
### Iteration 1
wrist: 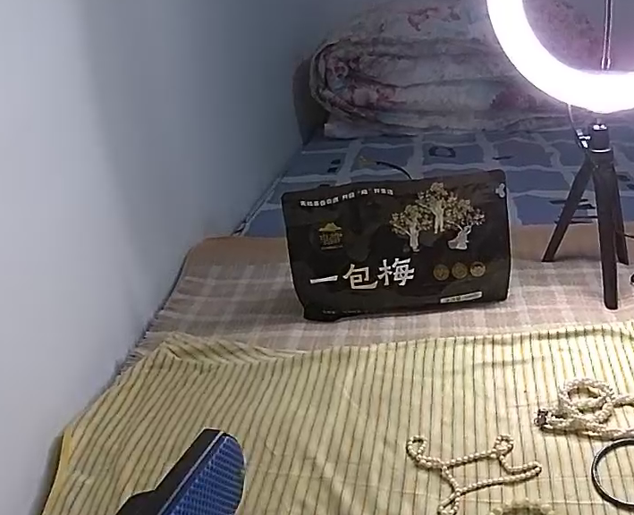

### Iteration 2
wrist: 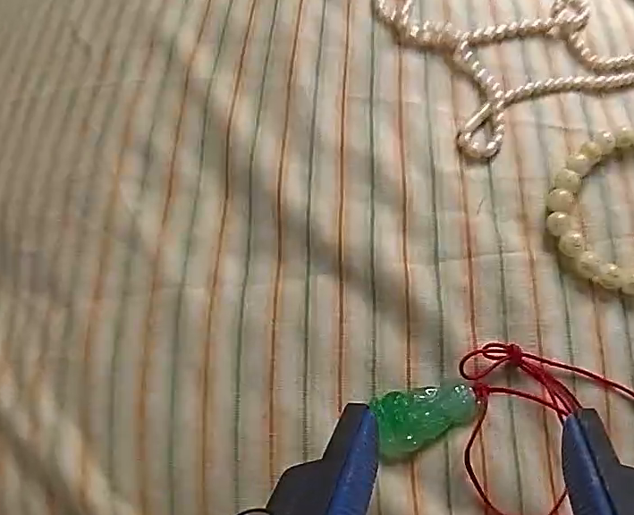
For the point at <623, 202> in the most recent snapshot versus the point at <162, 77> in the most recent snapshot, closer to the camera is the point at <623, 202> in the most recent snapshot.
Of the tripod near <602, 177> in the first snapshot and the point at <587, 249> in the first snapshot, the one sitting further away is the point at <587, 249> in the first snapshot.
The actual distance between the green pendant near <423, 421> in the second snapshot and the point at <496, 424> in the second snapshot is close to 2.0 centimeters.
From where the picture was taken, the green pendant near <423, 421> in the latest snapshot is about 13.8 centimeters away.
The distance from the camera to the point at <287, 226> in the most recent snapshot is 16.1 centimeters.
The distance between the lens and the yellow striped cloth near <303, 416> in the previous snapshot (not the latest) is 47.1 centimeters.
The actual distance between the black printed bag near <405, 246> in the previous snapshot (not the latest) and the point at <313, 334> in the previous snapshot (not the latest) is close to 13.6 centimeters.
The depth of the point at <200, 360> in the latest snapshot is 14.9 centimeters.
